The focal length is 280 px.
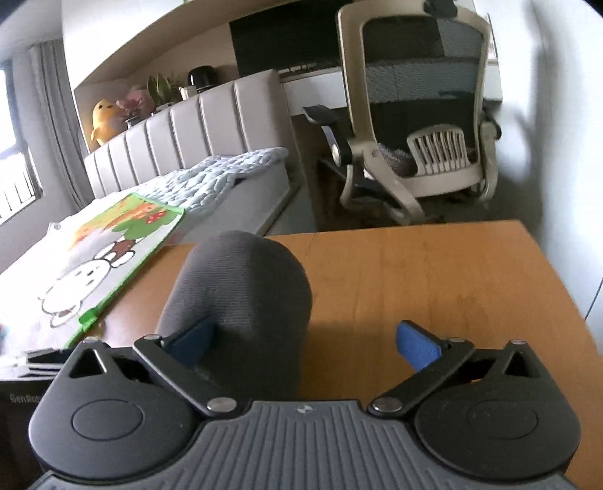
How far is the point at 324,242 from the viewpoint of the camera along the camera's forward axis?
33.1 centimetres

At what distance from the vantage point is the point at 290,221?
109.6 cm

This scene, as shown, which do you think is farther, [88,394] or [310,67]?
[310,67]

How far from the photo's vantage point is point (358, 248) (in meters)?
0.304

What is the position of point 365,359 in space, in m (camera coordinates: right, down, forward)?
(0.042, 0.071, 0.185)

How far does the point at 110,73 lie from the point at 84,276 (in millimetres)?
1903

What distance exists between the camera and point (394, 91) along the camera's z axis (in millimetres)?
579

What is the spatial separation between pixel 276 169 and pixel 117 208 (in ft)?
1.960

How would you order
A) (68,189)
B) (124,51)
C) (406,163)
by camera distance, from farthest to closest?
1. (68,189)
2. (124,51)
3. (406,163)

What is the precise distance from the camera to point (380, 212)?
779 millimetres

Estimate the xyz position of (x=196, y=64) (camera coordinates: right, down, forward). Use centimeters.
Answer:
(-72.1, -127.8, 144.2)

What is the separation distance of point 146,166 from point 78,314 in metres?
1.271

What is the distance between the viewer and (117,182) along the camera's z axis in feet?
4.649

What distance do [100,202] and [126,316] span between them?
4.700 ft

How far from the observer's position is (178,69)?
147.4 cm

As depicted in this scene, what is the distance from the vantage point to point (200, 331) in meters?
0.113

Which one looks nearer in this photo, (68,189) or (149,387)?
(149,387)

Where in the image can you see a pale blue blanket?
(226,170)

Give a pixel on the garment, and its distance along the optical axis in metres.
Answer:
[241,279], 0.138 metres

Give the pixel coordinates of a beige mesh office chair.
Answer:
(426, 124)
